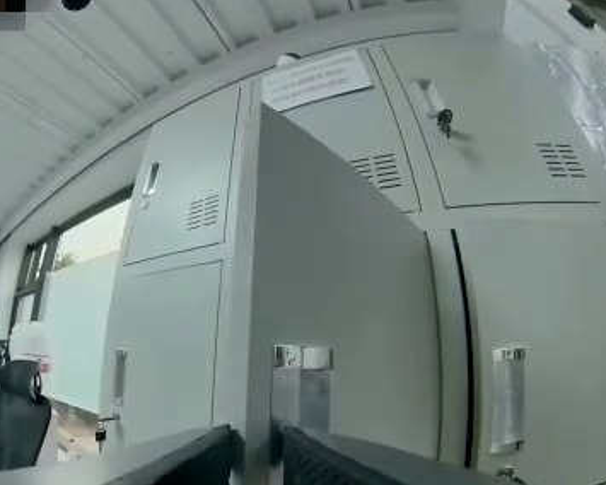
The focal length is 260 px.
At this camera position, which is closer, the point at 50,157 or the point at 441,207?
the point at 441,207

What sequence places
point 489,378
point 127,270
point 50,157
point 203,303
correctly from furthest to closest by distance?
point 50,157
point 127,270
point 203,303
point 489,378

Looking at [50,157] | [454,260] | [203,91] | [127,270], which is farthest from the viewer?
[50,157]

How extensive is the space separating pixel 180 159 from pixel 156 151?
0.127 metres

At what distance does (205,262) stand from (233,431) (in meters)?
0.348

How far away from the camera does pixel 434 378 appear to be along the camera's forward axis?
0.240 meters

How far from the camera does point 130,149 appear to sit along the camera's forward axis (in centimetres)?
168.5

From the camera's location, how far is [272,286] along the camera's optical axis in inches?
4.58

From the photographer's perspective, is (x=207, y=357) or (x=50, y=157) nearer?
(x=207, y=357)

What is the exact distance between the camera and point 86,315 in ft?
5.181

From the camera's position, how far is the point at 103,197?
209.9 cm

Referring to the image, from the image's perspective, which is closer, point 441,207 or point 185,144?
point 441,207

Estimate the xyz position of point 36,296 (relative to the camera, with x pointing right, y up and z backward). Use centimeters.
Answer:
(-295.1, -42.2, -193.7)

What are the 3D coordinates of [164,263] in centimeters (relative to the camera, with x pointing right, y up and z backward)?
(-25.3, -3.1, -43.3)

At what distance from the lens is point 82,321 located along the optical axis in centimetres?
156.1

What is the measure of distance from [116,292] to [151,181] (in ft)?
0.901

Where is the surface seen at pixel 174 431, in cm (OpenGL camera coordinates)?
(-19.0, -28.1, -28.9)

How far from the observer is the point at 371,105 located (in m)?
0.446

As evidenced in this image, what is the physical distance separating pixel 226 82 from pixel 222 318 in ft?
5.173

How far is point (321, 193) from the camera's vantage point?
0.155 meters

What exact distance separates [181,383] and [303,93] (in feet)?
1.895

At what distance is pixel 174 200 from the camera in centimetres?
49.6

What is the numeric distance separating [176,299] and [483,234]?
457 millimetres
